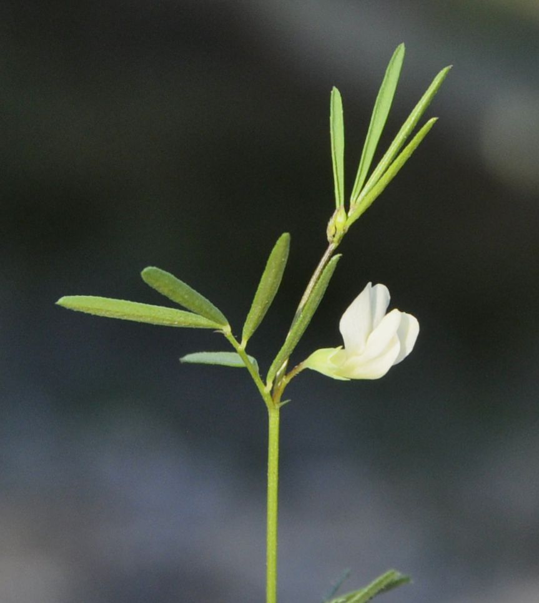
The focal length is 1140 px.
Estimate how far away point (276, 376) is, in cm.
9.0
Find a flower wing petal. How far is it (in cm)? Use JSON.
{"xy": [376, 351], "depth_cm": 9.6}
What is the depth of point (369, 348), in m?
0.10
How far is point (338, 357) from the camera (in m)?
0.10
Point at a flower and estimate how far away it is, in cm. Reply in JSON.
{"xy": [367, 339], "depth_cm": 9.8}
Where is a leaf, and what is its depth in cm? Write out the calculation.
Location: (135, 311)
Edge pixels: (59, 300), (221, 325)
Apparent size = √((221 − 59)² + (325 − 300)²) = 164 px
Physical size ≈ 1.3 cm
Depth = focal length × physical size ÷ apparent size = 1140 × 1.3 ÷ 164 = 9.0 cm
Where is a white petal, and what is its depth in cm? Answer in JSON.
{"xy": [357, 323], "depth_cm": 9.7}
